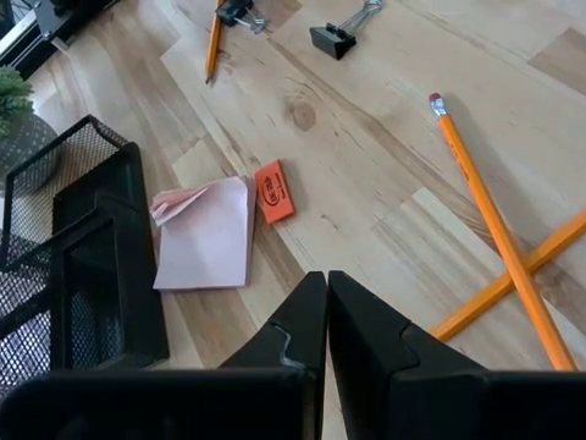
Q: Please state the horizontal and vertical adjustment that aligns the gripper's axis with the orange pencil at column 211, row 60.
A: Left 9.1 cm, up 7.3 cm.
